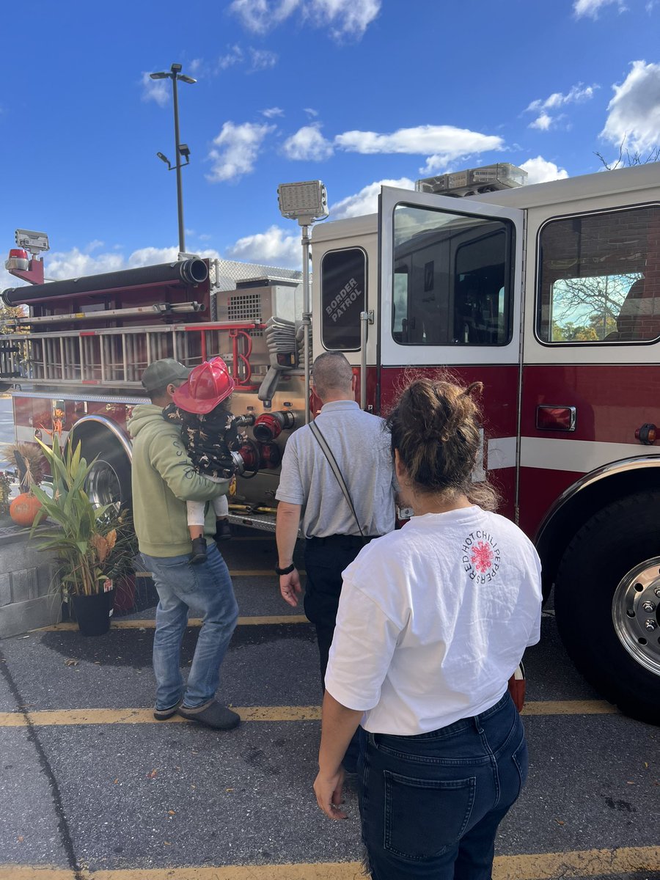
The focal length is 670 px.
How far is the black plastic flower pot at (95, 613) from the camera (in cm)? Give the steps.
Opposite edges: (92, 594), (92, 636)
Real span ~ 27.7 cm
Span in pixels = 636 - 594 = 42 px
Depth = focal length * real span / span in pixels = 670 * 27.7 / 42 = 441.9 cm
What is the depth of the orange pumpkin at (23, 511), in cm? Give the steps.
Opposite edges: (25, 492), (25, 527)
Real span ~ 26.0 cm
Span in pixels = 527 - 492 = 35 px
Depth = focal length * real span / span in pixels = 670 * 26.0 / 35 = 497.7 cm
